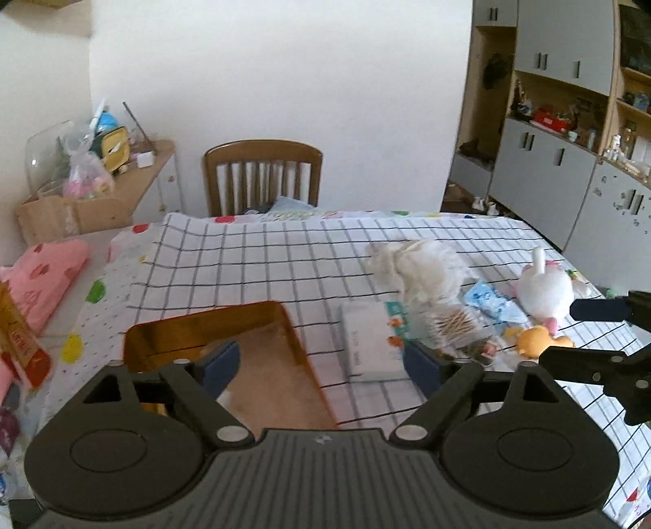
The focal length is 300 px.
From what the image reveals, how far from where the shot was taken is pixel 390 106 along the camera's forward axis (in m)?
1.15

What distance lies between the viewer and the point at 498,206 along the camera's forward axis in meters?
2.49

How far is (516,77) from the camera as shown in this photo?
6.089 feet

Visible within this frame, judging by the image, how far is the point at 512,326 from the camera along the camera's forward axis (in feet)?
1.29

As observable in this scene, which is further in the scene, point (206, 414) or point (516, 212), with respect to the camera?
point (516, 212)

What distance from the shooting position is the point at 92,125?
0.71m

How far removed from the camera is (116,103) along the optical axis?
2.773ft

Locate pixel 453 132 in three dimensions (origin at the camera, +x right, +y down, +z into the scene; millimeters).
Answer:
(641, -679, 1282)

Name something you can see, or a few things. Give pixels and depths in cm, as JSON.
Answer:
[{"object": "crumpled fluffy white cloth", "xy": [423, 269], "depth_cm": 44.2}, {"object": "white box", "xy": [368, 339], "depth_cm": 34.4}, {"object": "blue-and-white soft packet", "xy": [490, 302], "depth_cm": 42.1}, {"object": "small orange plush", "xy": [533, 339], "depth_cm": 33.8}, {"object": "white plush rabbit", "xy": [543, 286], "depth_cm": 37.8}]

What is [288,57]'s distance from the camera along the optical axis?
940 millimetres

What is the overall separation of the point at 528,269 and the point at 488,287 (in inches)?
3.03

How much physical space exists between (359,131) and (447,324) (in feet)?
3.45

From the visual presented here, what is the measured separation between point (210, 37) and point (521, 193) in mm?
2474

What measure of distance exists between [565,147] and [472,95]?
4.444ft

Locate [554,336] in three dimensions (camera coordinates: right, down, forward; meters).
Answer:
(0.375, 0.106, 0.378)

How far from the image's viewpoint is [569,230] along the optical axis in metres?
1.70

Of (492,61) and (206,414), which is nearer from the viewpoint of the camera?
(206,414)

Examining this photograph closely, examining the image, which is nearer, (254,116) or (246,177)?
(254,116)
